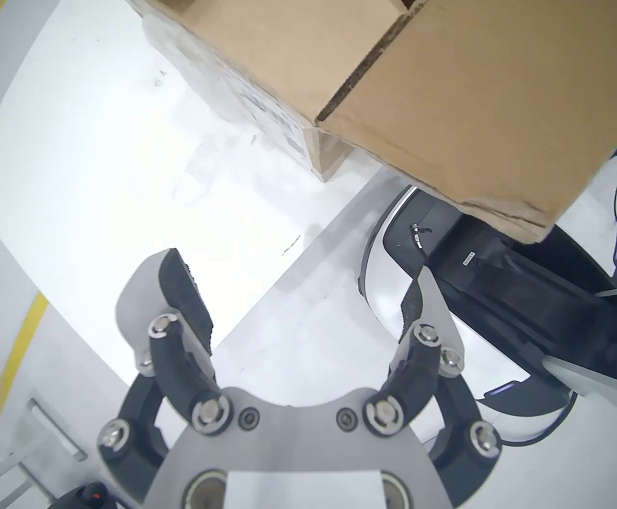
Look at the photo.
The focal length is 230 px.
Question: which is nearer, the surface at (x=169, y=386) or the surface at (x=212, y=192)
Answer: The surface at (x=169, y=386)

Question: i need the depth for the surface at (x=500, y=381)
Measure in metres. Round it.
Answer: About 0.55 m

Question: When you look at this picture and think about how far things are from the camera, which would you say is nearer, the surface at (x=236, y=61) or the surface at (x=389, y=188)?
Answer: The surface at (x=236, y=61)

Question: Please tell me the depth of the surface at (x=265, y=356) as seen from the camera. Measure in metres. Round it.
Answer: About 0.98 m

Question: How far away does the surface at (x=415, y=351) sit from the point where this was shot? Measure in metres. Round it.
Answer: About 0.08 m

